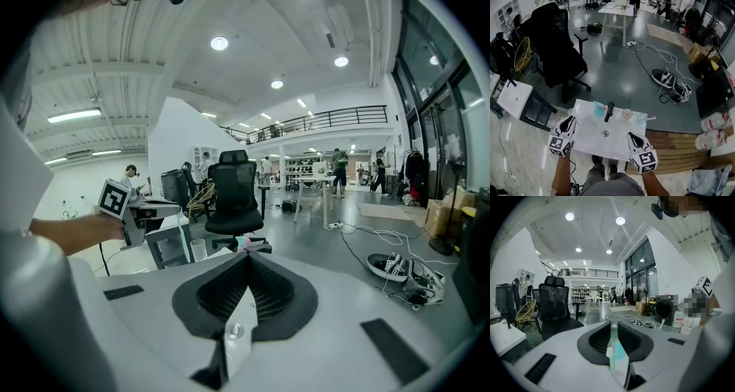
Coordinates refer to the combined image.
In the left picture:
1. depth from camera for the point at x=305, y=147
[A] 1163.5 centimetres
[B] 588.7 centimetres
[B]
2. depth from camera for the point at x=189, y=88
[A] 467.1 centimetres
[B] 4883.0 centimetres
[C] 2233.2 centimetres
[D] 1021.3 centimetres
[A]
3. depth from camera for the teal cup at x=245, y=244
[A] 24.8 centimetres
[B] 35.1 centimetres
[B]
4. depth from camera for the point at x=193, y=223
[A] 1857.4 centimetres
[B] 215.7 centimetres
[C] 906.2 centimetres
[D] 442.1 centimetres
[B]
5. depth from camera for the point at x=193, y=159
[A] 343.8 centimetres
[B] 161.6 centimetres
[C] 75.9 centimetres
[A]
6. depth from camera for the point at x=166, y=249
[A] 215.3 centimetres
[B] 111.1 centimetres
[B]
